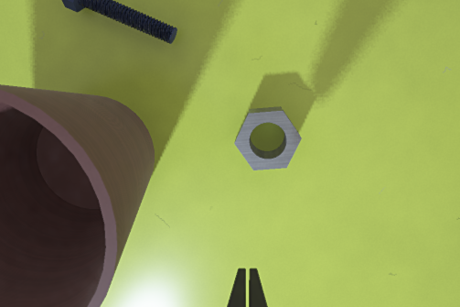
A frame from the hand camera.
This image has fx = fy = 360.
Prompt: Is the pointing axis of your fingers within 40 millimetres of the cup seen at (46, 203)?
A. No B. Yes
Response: A.

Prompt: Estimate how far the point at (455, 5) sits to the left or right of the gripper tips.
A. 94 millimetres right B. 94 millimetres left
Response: A.

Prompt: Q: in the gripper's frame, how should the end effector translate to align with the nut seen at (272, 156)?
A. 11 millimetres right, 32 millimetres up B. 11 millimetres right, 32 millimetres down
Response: A.

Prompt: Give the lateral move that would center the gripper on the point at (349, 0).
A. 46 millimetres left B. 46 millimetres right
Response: B.

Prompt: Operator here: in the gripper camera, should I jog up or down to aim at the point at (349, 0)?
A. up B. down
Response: A.

